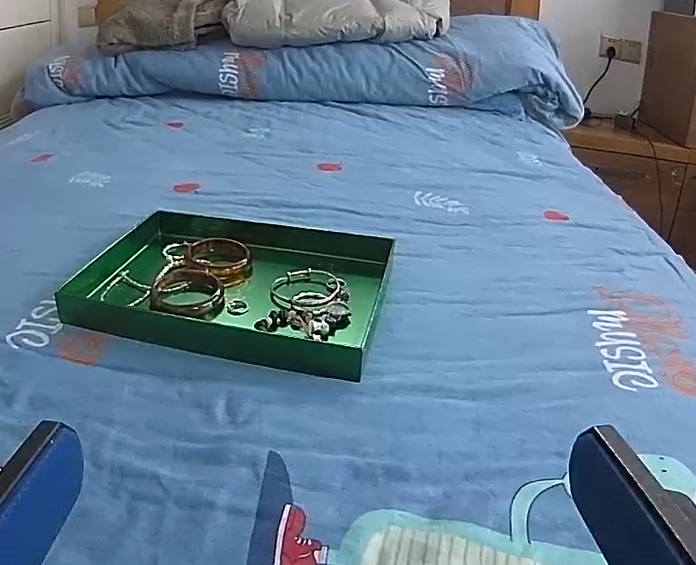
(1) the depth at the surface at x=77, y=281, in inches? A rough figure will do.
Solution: 21 inches
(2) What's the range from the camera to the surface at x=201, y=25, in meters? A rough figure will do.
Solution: 1.42 meters
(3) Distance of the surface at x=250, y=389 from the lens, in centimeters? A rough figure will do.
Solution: 45 centimeters
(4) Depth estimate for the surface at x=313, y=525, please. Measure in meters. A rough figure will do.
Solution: 0.35 meters
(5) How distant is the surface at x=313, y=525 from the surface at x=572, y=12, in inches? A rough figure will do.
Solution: 78 inches
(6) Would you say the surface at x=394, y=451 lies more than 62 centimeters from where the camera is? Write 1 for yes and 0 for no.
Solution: 0
